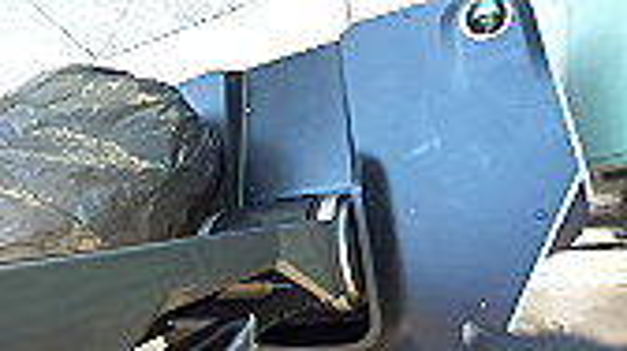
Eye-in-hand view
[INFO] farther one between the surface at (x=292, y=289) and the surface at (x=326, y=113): The surface at (x=326, y=113).
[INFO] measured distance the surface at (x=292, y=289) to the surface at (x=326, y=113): 28.7 cm.
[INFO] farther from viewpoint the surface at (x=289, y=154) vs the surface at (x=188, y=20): The surface at (x=188, y=20).
